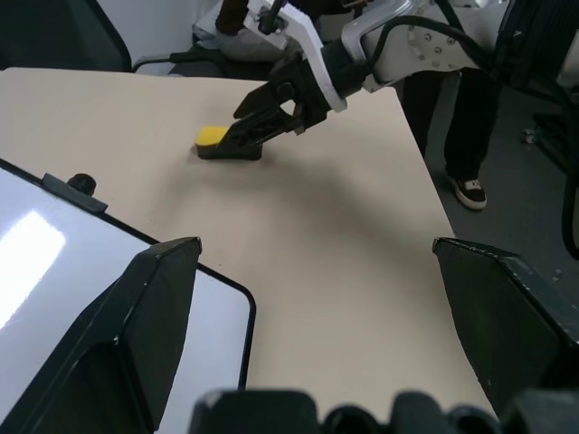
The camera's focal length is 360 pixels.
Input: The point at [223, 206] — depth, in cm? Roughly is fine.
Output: 31 cm.
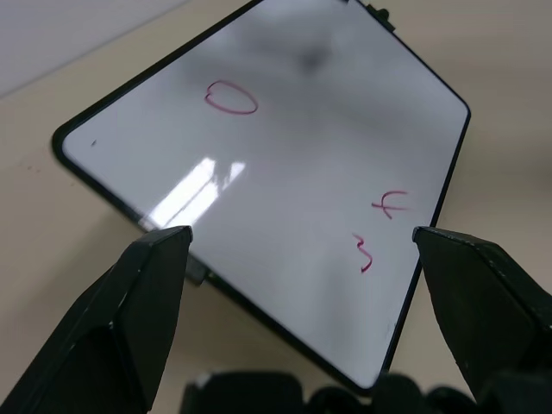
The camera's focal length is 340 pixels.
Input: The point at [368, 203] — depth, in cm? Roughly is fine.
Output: 21 cm.
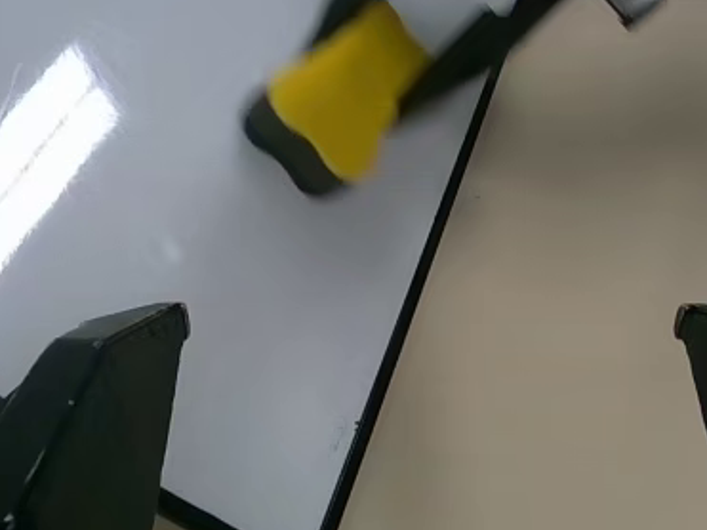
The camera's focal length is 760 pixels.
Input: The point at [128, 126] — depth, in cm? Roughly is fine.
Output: 19 cm.
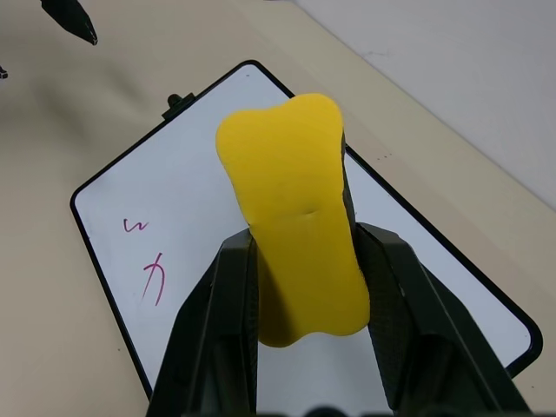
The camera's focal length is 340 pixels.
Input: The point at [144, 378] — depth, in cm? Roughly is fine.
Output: 22 cm.
